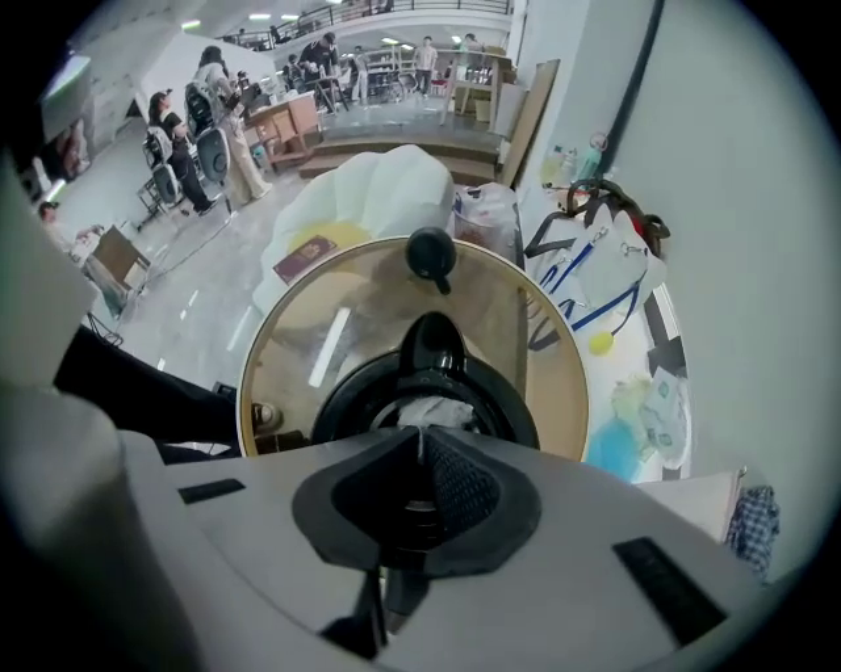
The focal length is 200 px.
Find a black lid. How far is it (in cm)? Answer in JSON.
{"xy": [430, 253], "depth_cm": 32.5}
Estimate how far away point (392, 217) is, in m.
0.620
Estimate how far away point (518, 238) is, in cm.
101.9
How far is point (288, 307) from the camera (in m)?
0.356
